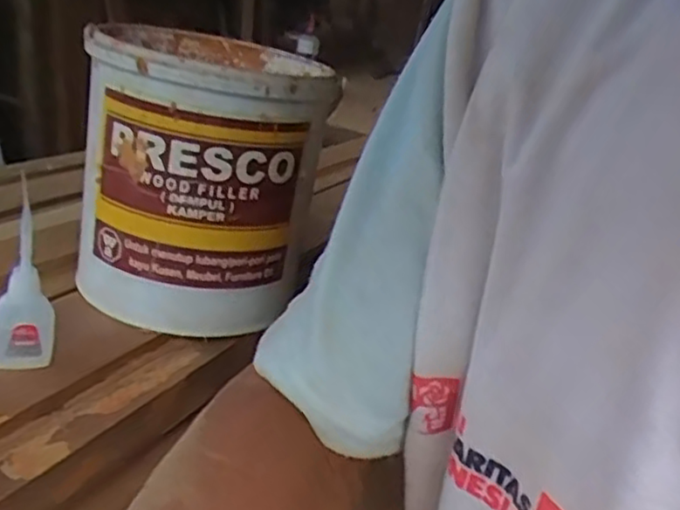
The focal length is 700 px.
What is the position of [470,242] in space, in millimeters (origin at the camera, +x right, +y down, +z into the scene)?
(45, -4, 243)

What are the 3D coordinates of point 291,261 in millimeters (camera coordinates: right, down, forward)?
(-37, 5, 538)

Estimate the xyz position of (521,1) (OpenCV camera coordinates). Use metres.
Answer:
(0.060, -0.084, 0.231)

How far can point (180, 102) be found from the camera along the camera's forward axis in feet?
1.444

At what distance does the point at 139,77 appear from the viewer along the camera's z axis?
439 mm

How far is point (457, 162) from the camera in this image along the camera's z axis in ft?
0.789

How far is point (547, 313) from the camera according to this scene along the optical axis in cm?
21.5

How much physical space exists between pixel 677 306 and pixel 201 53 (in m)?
0.493

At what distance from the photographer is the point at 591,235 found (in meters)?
0.199

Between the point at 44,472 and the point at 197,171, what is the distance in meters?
0.201

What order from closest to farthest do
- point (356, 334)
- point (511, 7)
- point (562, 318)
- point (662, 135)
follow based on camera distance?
1. point (662, 135)
2. point (562, 318)
3. point (511, 7)
4. point (356, 334)

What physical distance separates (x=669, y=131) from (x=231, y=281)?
36.2cm

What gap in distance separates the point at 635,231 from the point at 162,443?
14.89 inches

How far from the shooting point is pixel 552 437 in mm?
220

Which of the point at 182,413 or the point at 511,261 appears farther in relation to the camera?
the point at 182,413

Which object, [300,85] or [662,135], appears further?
[300,85]

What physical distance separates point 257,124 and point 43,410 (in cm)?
21.6

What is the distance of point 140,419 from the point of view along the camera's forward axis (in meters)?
0.444

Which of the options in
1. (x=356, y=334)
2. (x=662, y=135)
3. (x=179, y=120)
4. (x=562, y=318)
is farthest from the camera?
(x=179, y=120)

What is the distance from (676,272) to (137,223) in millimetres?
385

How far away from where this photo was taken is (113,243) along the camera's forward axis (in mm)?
492

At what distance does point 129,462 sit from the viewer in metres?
0.447

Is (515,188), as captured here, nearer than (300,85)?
Yes
